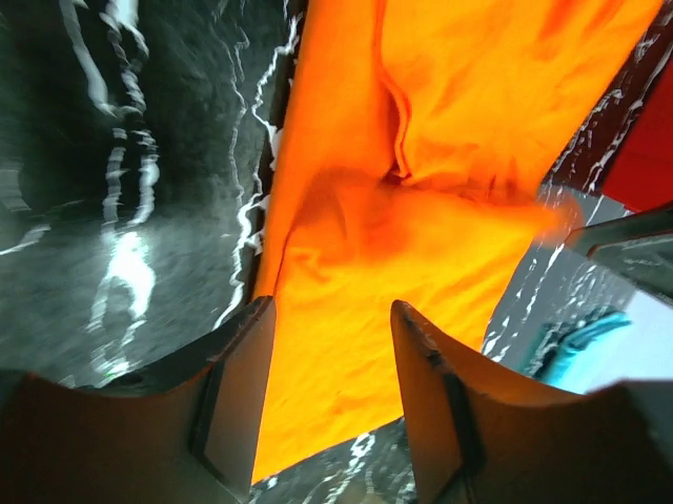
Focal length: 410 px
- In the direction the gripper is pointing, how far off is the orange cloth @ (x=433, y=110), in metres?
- 0.097 m
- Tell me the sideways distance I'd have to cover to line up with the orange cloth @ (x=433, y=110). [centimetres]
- right: 4.7 cm
